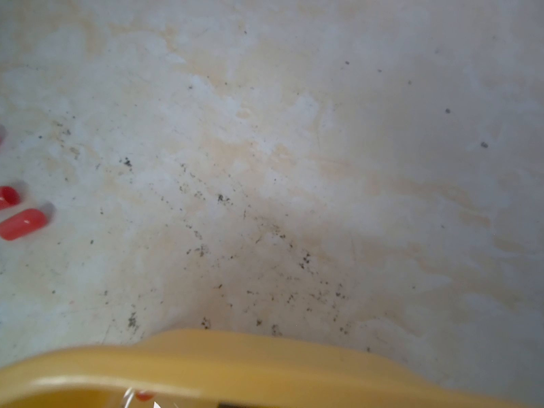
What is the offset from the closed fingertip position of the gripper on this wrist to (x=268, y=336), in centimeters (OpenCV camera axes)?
(0.3, -0.1, 0.7)

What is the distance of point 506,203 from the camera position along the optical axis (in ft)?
0.381

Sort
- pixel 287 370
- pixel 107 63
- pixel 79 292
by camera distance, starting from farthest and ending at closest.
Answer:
pixel 107 63, pixel 79 292, pixel 287 370

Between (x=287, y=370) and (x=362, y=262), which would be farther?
(x=362, y=262)

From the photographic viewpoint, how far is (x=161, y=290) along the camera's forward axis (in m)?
0.101

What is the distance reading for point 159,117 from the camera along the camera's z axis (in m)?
0.119

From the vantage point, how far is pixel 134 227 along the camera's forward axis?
106mm

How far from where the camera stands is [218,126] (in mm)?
119

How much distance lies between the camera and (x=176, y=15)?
0.132 m

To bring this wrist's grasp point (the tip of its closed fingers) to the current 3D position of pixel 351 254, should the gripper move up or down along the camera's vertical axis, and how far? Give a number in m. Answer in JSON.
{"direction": "up", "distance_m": 0.033}

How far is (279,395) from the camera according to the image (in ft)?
0.208

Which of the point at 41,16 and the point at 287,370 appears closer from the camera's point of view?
the point at 287,370

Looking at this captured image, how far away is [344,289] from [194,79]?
0.412 ft

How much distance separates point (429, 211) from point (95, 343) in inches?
6.49

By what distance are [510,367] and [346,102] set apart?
0.435 ft

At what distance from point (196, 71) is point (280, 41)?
49 millimetres

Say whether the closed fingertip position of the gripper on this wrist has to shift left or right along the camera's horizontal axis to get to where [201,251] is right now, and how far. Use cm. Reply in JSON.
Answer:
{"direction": "left", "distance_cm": 2.8}

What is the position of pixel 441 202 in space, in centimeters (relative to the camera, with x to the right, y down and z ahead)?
(8.1, 0.0, 11.5)

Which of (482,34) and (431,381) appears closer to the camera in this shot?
(431,381)

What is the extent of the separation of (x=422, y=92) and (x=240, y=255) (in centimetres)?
12.3

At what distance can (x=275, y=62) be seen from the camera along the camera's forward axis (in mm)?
128

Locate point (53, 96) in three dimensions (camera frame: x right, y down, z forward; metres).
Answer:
(-0.119, -0.054, 0.119)

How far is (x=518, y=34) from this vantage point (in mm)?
137

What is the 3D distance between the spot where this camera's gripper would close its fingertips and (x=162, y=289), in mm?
50

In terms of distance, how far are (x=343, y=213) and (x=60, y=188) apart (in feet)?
0.462

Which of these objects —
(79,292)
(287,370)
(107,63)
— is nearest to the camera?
(287,370)

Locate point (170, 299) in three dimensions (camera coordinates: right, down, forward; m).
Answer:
(-0.047, 0.041, 0.100)
